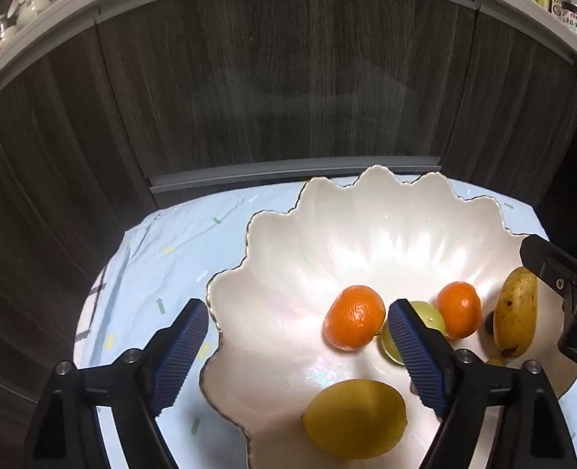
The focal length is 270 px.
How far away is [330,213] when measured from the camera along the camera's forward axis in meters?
0.226

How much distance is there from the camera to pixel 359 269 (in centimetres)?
23.3

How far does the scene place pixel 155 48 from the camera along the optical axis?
0.277m

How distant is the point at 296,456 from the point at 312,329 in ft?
0.337

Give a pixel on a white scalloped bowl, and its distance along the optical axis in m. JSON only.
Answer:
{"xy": [344, 248], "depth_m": 0.232}

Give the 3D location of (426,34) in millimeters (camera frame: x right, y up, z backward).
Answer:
(205, 302, -278)

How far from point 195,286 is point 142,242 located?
0.093 metres

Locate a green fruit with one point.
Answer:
(425, 317)

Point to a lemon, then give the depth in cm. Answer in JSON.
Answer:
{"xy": [353, 418], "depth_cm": 11.3}

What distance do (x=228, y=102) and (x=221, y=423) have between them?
39.6cm

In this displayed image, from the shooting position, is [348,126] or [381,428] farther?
[348,126]

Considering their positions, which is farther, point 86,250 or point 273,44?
point 86,250

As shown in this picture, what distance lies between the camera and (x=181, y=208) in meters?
0.307

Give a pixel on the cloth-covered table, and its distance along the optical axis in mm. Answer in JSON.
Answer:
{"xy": [149, 266], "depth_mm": 248}

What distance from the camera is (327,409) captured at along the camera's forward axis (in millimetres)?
123

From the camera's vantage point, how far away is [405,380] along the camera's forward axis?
0.165 metres

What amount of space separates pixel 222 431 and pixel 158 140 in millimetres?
420

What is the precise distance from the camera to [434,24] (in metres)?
0.262

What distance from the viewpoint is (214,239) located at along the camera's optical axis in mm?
273

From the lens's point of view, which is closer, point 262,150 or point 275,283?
point 275,283

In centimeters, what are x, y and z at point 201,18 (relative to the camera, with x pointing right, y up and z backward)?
(-12.0, 28.8, -25.6)

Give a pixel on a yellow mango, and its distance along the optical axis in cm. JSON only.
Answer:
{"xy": [516, 317], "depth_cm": 13.8}
